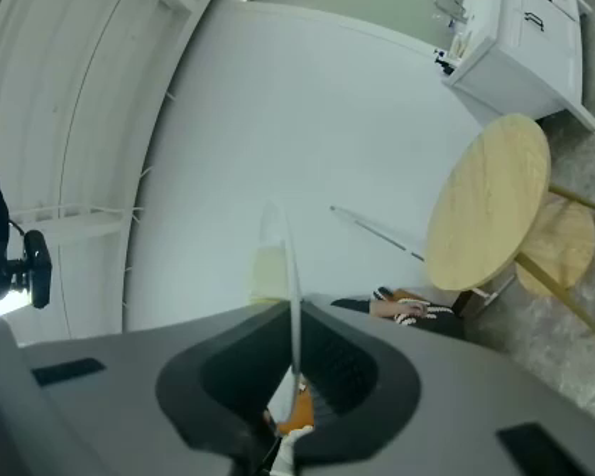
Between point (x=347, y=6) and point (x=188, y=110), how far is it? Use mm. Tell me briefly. Straight line: 1400 millimetres.
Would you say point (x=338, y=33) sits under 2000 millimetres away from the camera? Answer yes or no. yes
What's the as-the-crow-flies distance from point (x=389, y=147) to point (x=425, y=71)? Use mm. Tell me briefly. My estimate is 534 millimetres.
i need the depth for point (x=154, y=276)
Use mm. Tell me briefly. It's 1912 millimetres away.
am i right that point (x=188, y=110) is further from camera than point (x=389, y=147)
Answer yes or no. yes
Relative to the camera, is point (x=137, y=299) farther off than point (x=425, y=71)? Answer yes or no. yes
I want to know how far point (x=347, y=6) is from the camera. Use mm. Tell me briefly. Its depth is about 926 millimetres.
